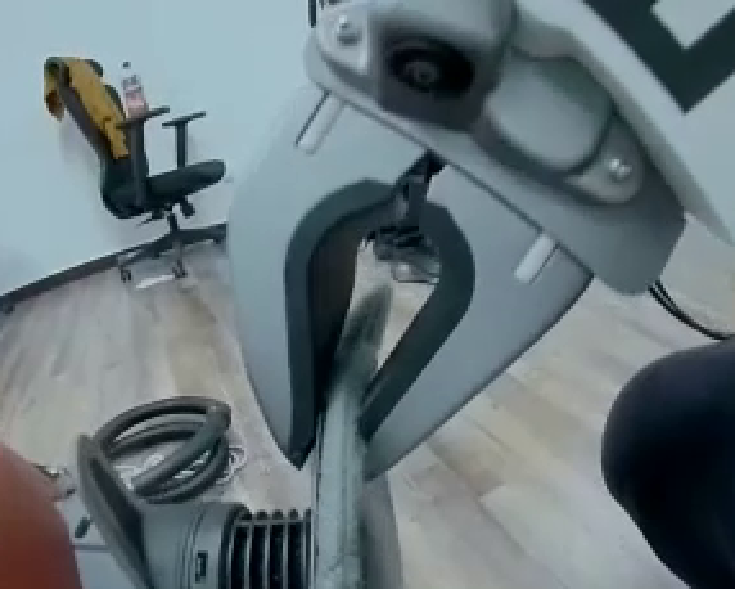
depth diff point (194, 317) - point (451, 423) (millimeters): 564
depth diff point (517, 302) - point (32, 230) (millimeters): -1804
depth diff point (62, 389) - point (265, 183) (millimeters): 827
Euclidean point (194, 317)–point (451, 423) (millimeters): 982
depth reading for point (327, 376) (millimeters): 136
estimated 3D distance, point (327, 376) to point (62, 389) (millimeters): 1225
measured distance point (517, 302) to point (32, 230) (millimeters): 2736
